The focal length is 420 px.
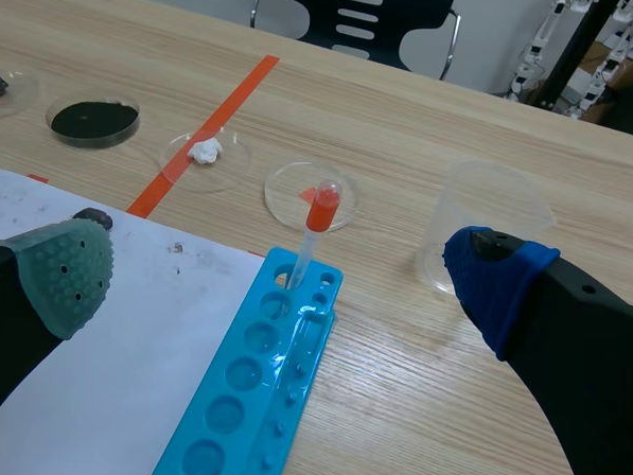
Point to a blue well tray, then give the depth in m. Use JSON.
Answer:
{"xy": [239, 403], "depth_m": 0.240}

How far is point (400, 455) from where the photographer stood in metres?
0.267

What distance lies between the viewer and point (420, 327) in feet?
1.075

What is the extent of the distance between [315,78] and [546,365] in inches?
20.09

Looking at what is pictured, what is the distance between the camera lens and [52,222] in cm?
34.2

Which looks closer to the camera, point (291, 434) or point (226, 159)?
point (291, 434)

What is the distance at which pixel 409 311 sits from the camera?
336 millimetres

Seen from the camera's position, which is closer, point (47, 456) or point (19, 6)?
point (47, 456)

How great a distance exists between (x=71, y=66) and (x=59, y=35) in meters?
0.078

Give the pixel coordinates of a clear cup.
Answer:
(481, 198)

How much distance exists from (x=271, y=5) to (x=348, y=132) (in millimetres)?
920

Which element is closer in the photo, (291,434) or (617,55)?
(291,434)

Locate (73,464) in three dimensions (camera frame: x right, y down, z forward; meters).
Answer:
(-0.141, 0.132, 0.240)

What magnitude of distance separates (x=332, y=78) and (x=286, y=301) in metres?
0.358

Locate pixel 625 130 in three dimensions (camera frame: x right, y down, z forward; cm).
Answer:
(142.5, -49.3, 187.4)

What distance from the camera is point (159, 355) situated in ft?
0.938

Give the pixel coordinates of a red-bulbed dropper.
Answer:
[310, 238]

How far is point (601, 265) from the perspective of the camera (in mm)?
395

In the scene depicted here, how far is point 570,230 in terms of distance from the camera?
41.9cm

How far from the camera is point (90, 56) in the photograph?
1.650ft
